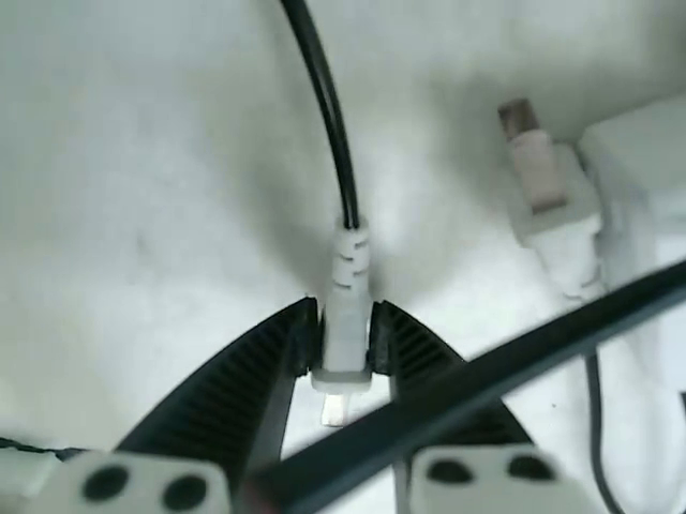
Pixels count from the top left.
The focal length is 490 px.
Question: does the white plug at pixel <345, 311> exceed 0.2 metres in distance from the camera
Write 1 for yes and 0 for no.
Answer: 0

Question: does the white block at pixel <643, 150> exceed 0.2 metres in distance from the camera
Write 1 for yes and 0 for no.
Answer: 0

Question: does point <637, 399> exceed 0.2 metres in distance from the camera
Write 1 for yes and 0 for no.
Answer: 0

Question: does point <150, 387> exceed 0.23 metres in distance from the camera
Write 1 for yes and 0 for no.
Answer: 0

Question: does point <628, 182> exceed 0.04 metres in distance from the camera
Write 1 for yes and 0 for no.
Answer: 1

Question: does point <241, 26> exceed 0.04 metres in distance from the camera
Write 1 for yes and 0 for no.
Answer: 1

